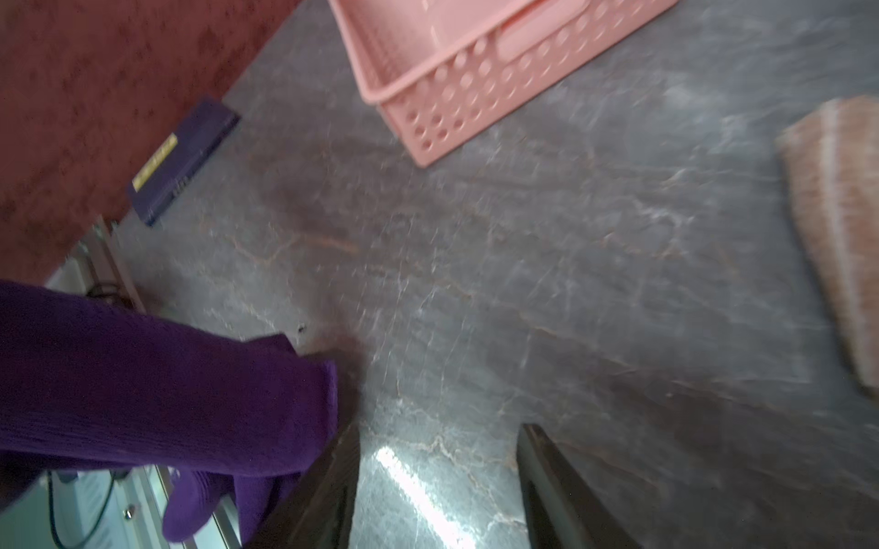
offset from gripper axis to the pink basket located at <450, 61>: Right 0.9 centimetres, then up 11.3 centimetres.
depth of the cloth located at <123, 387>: 13.0 centimetres.
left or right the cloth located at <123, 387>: Left.
